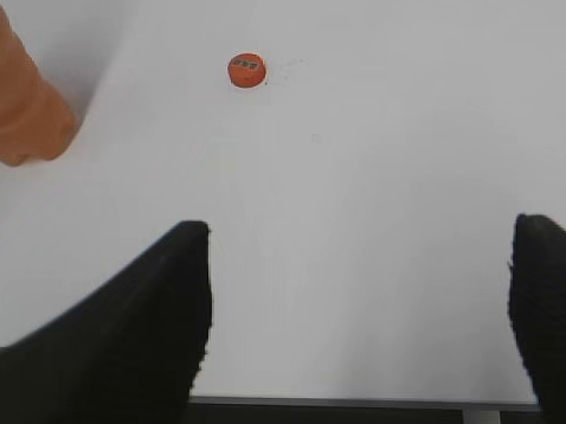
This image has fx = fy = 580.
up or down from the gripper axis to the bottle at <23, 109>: down
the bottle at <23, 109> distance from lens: 40.9 cm
